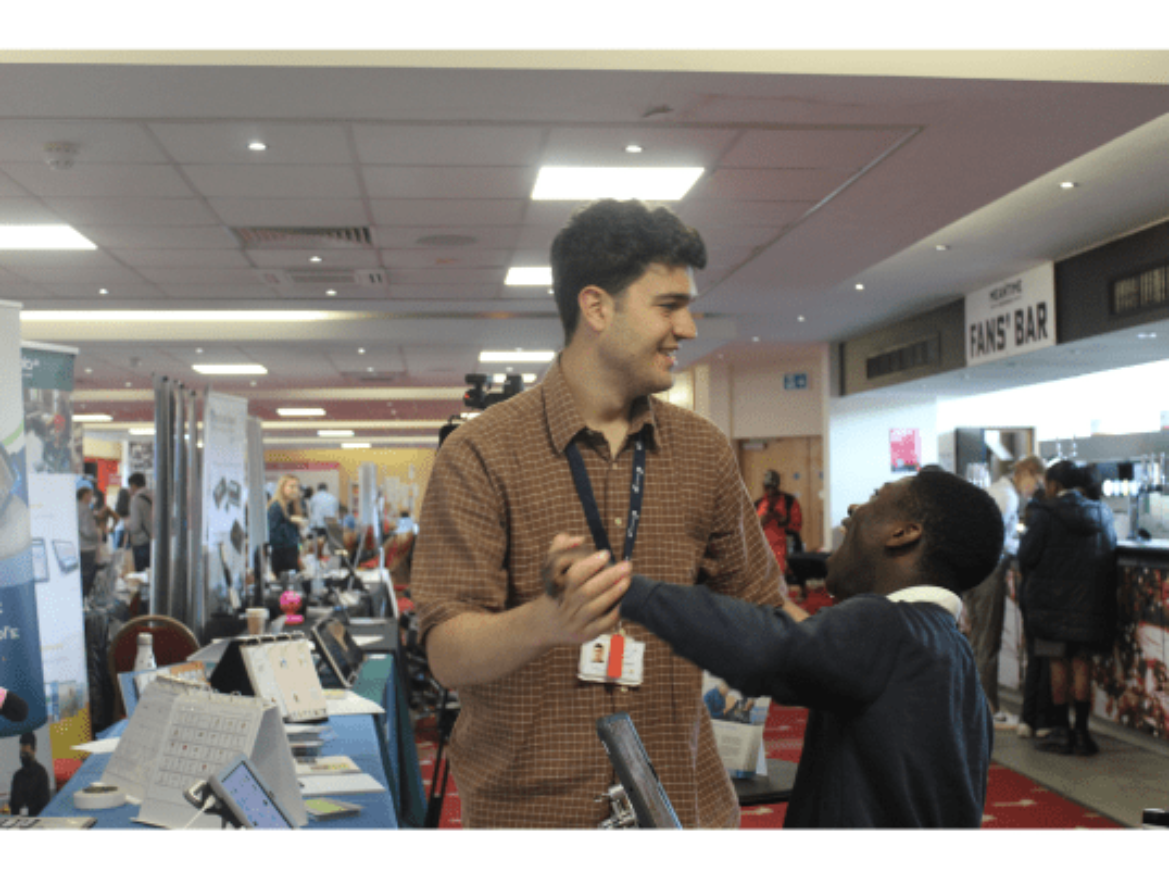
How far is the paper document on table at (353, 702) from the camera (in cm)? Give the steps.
Edge pixels: (326, 711), (384, 709)
True span ≈ 18.0 cm
Span in pixels = sqrt((384 - 326)^2 + (711 - 709)^2) = 58 px
Focal length ≈ 1050 px
Distance from the camera = focal length * true span / span in pixels = 1050 * 18.0 / 58 = 325.9 cm
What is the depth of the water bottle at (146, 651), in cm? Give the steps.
Edge pixels: (141, 632), (145, 671)
True span ≈ 11.8 cm
Span in pixels = sqrt((145 - 141)^2 + (671 - 632)^2) = 39 px
Distance from the camera = focal length * true span / span in pixels = 1050 * 11.8 / 39 = 317.7 cm
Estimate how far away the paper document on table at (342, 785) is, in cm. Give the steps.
Edge pixels: (300, 790), (384, 786)
True span ≈ 18.8 cm
Span in pixels = sqrt((384 - 300)^2 + (790 - 786)^2) = 84 px
Distance from the camera = focal length * true span / span in pixels = 1050 * 18.8 / 84 = 235.0 cm
